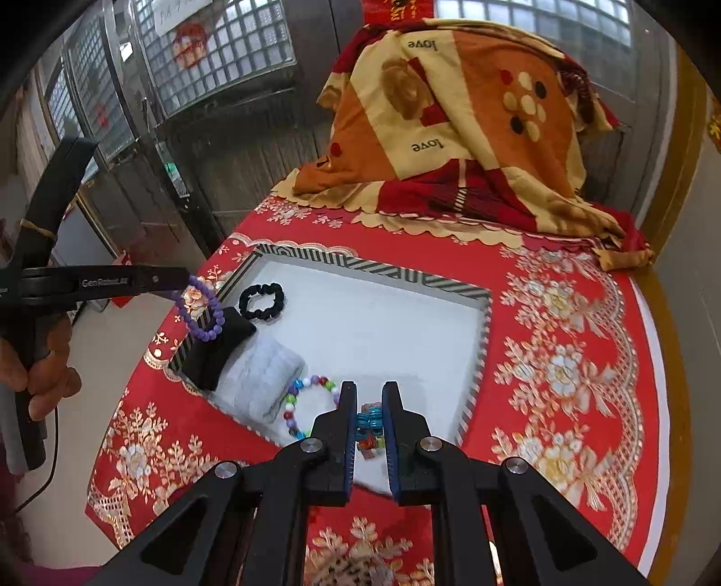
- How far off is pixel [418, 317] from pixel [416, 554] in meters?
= 0.252
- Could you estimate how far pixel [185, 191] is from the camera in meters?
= 0.970
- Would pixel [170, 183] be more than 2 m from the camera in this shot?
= No
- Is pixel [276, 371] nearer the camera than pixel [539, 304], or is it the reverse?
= pixel [276, 371]
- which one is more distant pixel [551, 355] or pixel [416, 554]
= pixel [551, 355]
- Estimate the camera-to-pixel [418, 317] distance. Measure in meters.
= 0.317
